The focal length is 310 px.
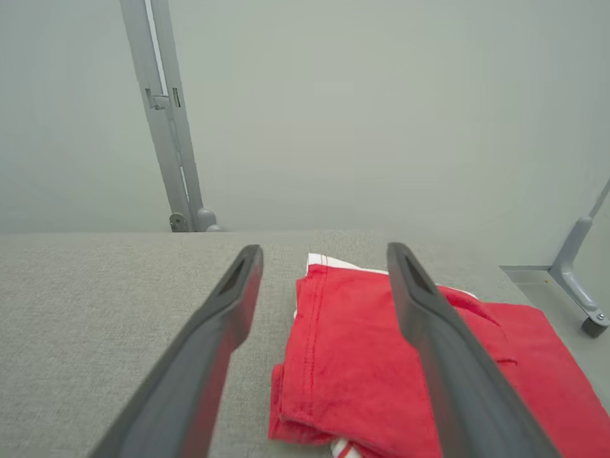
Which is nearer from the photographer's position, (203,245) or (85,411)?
(85,411)

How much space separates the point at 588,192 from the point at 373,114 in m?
0.594

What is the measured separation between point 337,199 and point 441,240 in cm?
31.2

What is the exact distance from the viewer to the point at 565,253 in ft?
2.758

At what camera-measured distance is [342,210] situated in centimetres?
74.6

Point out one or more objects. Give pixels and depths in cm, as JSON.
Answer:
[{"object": "frame leg", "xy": [581, 299], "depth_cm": 81.5}, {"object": "garment", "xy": [346, 362], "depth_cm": 19.7}]

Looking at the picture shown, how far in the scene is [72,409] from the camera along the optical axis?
0.222m

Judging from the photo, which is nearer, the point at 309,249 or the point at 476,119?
the point at 309,249

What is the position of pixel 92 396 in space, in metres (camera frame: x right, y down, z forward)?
(-0.156, 0.123, 0.230)

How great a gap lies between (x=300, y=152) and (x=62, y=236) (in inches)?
17.14

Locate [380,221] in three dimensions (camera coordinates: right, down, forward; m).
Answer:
(0.184, -0.017, 0.760)

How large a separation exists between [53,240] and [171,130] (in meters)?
0.309

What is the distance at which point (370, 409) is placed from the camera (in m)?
0.180

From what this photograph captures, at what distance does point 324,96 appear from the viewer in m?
0.605

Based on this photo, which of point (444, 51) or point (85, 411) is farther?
point (444, 51)

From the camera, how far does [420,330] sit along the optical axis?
80mm

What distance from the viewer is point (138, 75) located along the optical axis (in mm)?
570

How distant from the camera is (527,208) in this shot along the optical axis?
0.765 metres
